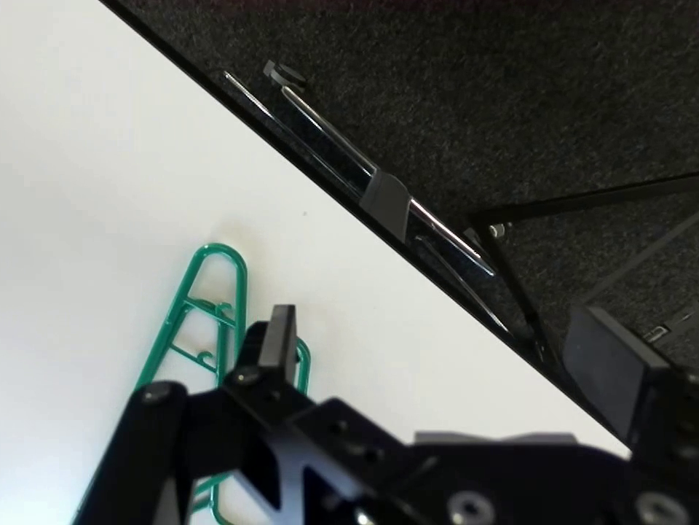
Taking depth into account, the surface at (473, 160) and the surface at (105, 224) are 0.864 m apart.
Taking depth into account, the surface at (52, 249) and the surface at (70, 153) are 0.086 m apart.
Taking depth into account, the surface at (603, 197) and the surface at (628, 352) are 1.074 m apart.
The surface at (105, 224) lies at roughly 0.417 m from the camera.
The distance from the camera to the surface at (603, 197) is 1.098 m.
